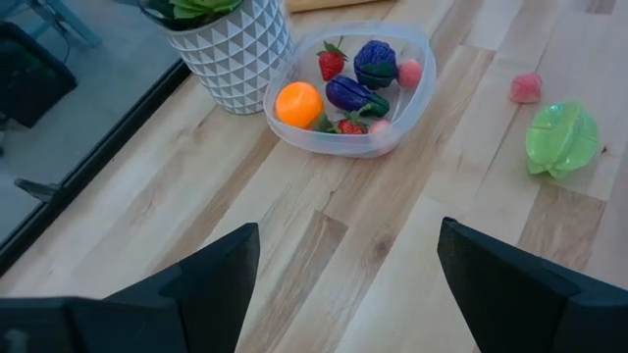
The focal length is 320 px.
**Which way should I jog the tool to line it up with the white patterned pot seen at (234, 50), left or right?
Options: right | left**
left

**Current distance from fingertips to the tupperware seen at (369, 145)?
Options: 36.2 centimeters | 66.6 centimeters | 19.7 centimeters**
19.7 centimeters

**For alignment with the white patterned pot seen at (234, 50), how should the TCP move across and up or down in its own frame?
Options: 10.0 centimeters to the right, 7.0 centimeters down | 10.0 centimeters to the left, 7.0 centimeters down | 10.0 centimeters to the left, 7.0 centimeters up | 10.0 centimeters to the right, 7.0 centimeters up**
10.0 centimeters to the left, 7.0 centimeters up

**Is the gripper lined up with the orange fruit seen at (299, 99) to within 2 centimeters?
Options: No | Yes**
No

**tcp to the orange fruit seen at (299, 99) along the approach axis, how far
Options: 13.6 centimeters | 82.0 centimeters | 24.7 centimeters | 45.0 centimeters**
24.7 centimeters

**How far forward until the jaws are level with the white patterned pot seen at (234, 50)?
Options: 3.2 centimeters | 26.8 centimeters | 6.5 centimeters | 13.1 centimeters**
26.8 centimeters

